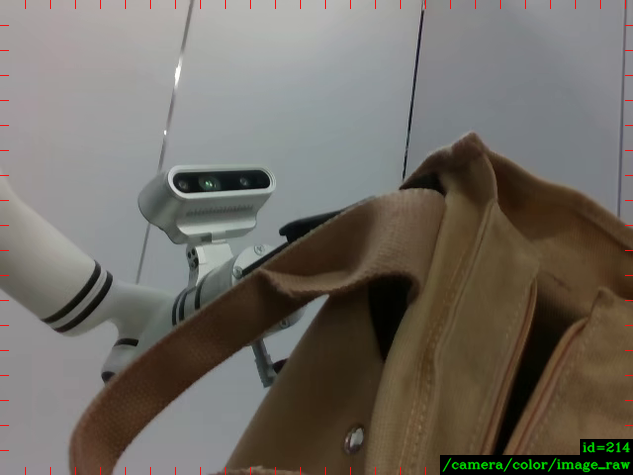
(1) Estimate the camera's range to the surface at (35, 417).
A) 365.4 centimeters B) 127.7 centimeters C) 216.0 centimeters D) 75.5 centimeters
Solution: D) 75.5 centimeters
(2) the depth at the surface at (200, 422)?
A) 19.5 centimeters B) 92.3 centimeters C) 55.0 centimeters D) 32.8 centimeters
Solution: B) 92.3 centimeters
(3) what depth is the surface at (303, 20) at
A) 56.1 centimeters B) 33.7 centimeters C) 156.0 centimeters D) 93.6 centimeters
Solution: D) 93.6 centimeters
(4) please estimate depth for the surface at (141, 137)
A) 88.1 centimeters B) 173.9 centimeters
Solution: A) 88.1 centimeters
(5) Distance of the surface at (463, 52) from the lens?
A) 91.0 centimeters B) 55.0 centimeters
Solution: A) 91.0 centimeters
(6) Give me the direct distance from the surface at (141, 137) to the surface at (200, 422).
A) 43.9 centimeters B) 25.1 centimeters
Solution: A) 43.9 centimeters
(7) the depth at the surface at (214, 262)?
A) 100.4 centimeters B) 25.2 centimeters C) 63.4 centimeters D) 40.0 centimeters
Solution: D) 40.0 centimeters
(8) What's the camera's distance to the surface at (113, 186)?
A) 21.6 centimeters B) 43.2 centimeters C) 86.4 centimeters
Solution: C) 86.4 centimeters
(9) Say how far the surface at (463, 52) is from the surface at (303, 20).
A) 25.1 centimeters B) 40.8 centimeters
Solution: A) 25.1 centimeters
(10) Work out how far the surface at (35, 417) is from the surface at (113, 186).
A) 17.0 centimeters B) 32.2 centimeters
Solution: B) 32.2 centimeters
